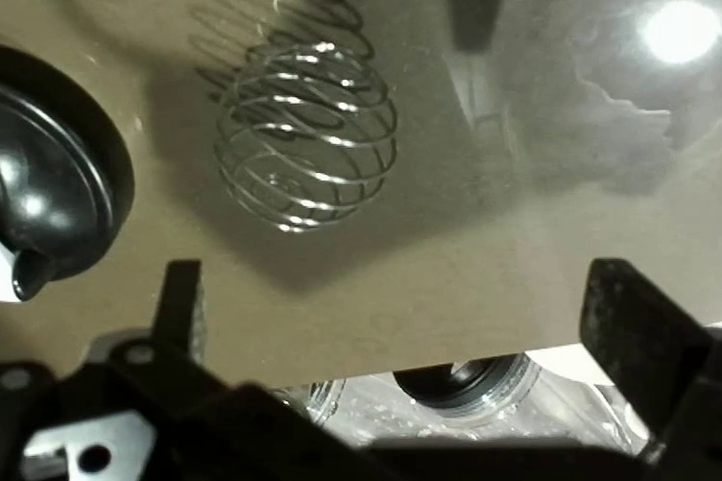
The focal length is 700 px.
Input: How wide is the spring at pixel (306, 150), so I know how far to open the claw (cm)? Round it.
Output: ~6 cm
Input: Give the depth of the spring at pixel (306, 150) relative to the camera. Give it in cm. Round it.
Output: ~24 cm
